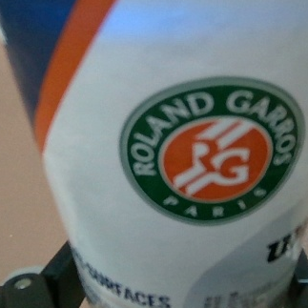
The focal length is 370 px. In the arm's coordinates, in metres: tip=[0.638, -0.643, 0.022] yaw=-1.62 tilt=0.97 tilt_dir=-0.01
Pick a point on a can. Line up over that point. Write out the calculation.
Can: pixel (207, 105)
Where the gripper would land: (191, 282)
Gap right in the image ~ 0.017 m
Gap up in the image ~ -0.039 m, ignoring height (the point only appears above the landing spot because of the viewpoint)
Image right, in the arm's axes = (cos(yaw), sin(yaw)) = (cos(-1.62), sin(-1.62)) = (-0.049, -0.999)
Image up, in the arm's axes = (-sin(yaw), cos(yaw)) = (0.999, -0.049)
Move = gap right * image right + gap up * image up = 0.017 * (-0.049, -0.999) + (-0.039) * (0.999, -0.049) = (-0.040, -0.015) m
Goal = tip + move = (0.638, -0.643) + (-0.040, -0.015) = (0.598, -0.658) m
Distance to move = sqrt((-0.040)**2 + (-0.015)**2) = 0.043 m
Lined up before moving (within 0.02 m)? 0.043 >= 0.02, so no
